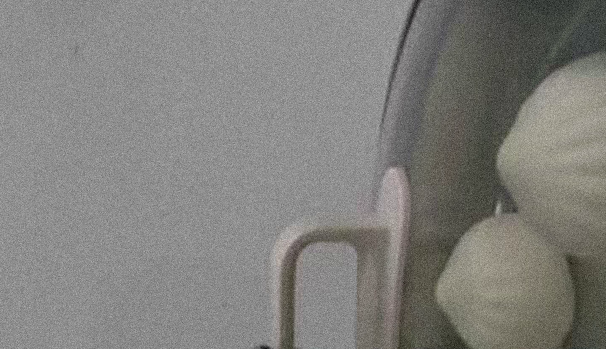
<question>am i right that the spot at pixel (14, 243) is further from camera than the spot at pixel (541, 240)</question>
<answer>yes</answer>
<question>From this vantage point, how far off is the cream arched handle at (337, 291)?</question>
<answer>Along the camera's viewing axis, the cream arched handle at (337, 291) is 50.9 centimetres out.</answer>
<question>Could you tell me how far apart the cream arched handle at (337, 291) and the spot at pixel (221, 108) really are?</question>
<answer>The cream arched handle at (337, 291) and the spot at pixel (221, 108) sit about 19.5 centimetres from each other.</answer>
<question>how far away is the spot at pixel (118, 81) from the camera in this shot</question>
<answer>The spot at pixel (118, 81) lies at roughly 48.0 centimetres from the camera.</answer>
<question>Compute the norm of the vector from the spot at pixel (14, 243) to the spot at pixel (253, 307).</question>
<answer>A string stretched from the spot at pixel (14, 243) to the spot at pixel (253, 307) would measure 22.5 centimetres.</answer>
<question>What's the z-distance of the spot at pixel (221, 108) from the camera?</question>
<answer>The spot at pixel (221, 108) lies at roughly 49.1 centimetres from the camera.</answer>
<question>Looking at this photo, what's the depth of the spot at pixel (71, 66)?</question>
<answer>The spot at pixel (71, 66) has a depth from the camera of 47.7 centimetres.</answer>
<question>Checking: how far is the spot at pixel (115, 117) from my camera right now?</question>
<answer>The z-distance from the camera to the spot at pixel (115, 117) is 48.1 centimetres.</answer>
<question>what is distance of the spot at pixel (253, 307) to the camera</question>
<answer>The spot at pixel (253, 307) has a depth from the camera of 50.0 centimetres.</answer>
